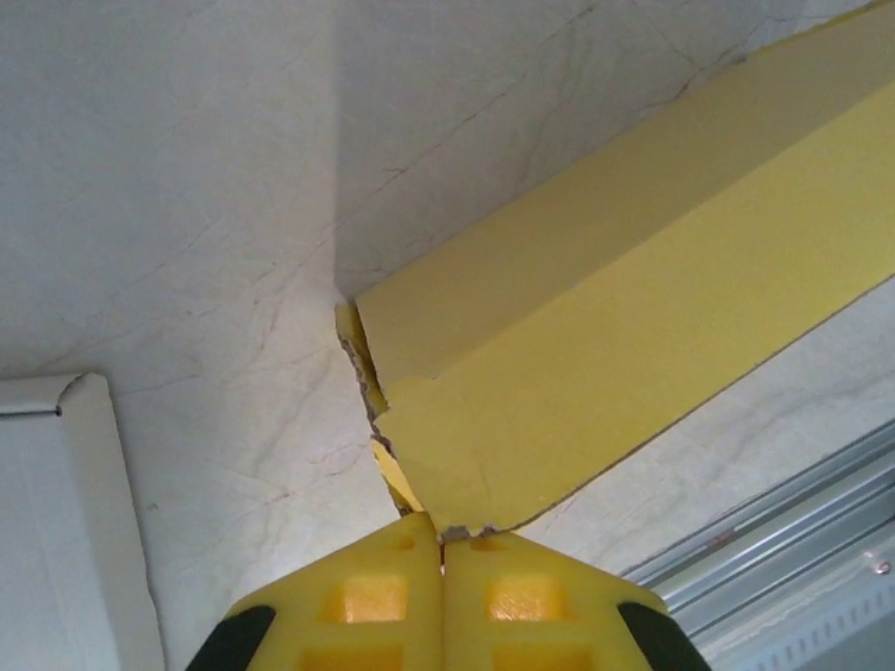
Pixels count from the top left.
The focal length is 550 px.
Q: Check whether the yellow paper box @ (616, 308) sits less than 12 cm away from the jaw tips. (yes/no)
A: yes
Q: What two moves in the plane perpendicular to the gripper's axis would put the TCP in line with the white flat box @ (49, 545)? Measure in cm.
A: It's 13.8 cm to the left and 7.8 cm down.
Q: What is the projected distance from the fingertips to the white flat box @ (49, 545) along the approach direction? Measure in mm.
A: I'd say 72 mm.
